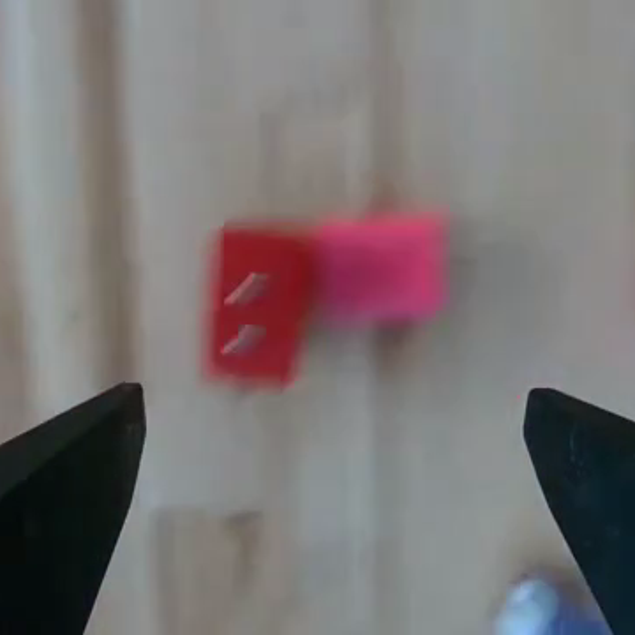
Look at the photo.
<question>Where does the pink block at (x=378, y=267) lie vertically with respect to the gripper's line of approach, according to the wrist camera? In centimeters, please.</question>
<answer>up by 1.1</answer>
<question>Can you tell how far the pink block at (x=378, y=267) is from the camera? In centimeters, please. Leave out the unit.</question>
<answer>17.7</answer>
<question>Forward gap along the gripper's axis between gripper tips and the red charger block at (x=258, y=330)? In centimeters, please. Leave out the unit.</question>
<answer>5.3</answer>
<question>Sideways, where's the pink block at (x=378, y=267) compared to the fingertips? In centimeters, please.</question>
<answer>right by 1.9</answer>
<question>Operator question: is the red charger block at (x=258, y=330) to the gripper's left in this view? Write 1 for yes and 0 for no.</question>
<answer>1</answer>
